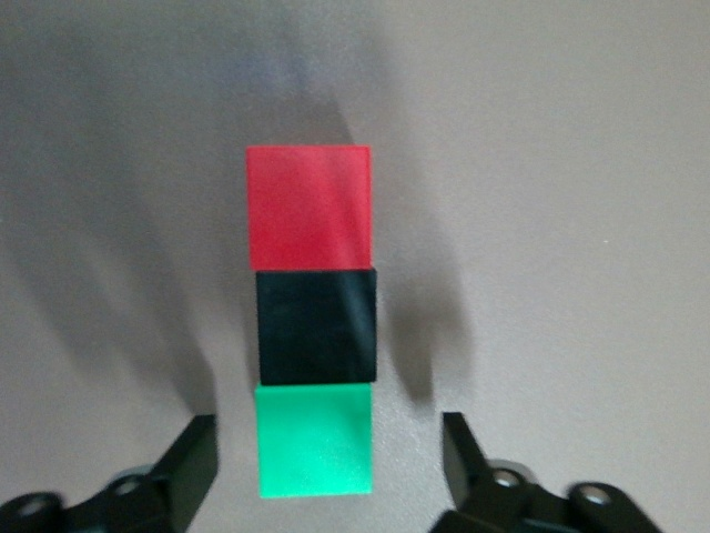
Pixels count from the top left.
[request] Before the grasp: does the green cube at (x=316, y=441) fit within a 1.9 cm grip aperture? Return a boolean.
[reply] false
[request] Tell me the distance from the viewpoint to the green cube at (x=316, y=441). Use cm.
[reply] about 13.2 cm
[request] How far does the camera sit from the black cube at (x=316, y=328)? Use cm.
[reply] about 12.9 cm
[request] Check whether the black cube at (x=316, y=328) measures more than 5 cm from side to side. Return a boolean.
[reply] false
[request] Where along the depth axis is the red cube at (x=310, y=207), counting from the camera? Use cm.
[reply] about 12.2 cm
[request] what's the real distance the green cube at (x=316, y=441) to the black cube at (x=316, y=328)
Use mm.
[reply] about 36 mm
